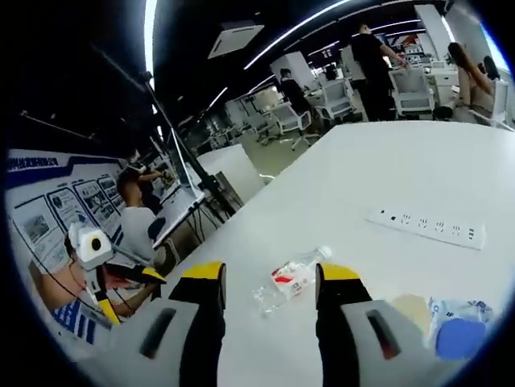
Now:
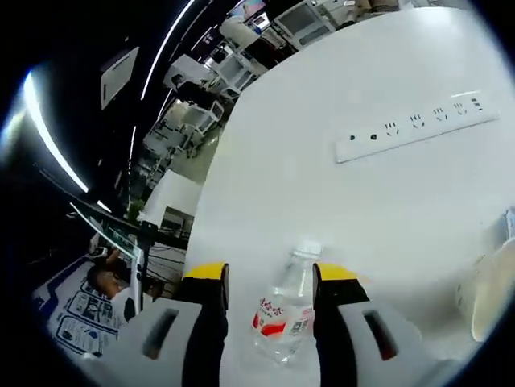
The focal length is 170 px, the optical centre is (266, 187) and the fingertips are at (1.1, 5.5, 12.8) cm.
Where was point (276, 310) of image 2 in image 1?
[293, 269]
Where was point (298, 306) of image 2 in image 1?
[305, 271]
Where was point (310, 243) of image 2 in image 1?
[327, 249]
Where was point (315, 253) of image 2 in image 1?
[327, 255]
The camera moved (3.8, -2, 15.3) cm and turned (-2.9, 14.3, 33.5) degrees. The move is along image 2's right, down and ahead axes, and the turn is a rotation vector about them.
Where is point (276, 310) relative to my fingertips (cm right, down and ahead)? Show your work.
Match in image 1: (293, 269)
Lens distortion: too large to triangulate
Depth by eye ~ 13.5 cm
Right of the camera ~ 1.0 cm
Down from the camera ~ 12.2 cm
Offset = (right, down, depth) - fingertips = (1.0, 12.2, 13.5) - (1.1, 5.5, 12.8) = (-0.1, 6.7, 0.7) cm
Between the fingers? no
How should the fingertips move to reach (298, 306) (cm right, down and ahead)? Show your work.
Match in image 1: (305, 271)
Lens distortion: too large to triangulate
Depth by eye ~ 13.3 cm
Right of the camera ~ 3.1 cm
Down from the camera ~ 11.6 cm
Offset = (right, down, depth) - fingertips = (3.1, 11.6, 13.3) - (1.1, 5.5, 12.8) = (2.0, 6.1, 0.5) cm
Between the fingers? no
